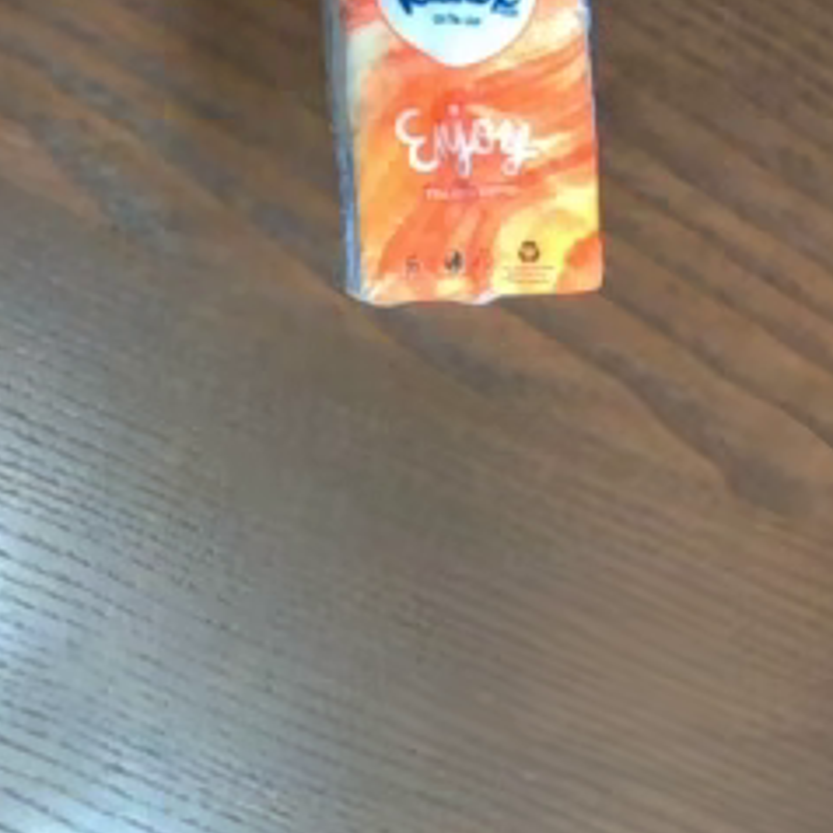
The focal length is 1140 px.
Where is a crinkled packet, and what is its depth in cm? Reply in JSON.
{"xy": [453, 1], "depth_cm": 23.1}
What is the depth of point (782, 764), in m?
0.283
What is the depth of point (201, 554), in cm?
26.6
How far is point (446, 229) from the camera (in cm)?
23.2
